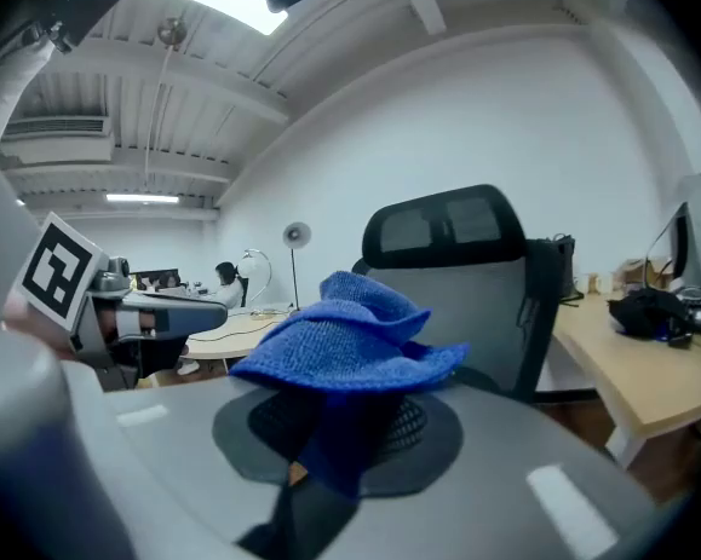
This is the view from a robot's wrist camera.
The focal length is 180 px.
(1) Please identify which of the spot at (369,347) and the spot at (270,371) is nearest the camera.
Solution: spot at (270,371)
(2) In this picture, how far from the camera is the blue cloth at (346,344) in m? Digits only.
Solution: 0.084
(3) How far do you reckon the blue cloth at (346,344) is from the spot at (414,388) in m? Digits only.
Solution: 0.037
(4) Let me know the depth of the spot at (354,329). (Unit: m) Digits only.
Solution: 0.089
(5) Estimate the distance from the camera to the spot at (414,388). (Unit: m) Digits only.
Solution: 0.073
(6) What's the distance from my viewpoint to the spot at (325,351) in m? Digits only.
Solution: 0.080
